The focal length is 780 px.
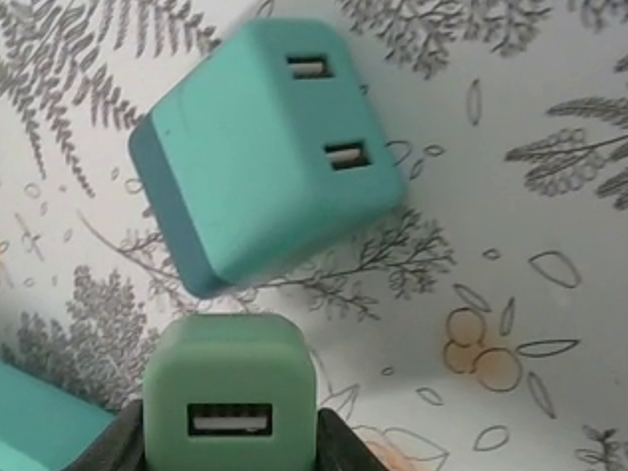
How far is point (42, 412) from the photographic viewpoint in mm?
241

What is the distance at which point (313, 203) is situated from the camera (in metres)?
0.137

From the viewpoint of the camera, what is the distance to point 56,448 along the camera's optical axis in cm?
22.4

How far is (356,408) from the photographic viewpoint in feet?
0.568

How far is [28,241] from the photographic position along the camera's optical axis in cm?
26.5

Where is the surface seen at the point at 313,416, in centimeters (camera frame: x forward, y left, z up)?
(11.5, 0.0, -2.7)

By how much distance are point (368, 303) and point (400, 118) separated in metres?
0.039

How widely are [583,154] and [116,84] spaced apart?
5.11 inches

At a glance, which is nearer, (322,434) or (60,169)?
(322,434)

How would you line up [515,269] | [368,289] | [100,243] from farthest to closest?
[100,243] > [368,289] > [515,269]

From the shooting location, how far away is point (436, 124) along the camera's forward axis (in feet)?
0.483

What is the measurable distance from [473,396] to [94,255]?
0.435 ft

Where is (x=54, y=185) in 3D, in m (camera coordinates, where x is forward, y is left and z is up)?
(0.246, 0.083, 0.016)

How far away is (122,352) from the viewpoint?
0.236 meters

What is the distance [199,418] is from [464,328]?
58 millimetres

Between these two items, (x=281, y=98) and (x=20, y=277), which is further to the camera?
(x=20, y=277)

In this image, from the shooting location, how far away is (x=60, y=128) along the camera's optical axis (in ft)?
0.776

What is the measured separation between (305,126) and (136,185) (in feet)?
0.292

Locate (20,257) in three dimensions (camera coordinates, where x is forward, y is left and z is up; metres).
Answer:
(0.271, 0.105, -0.008)

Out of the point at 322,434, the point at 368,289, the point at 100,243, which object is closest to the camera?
the point at 322,434

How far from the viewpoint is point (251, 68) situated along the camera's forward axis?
0.459 feet

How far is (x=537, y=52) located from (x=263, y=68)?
4.5 centimetres
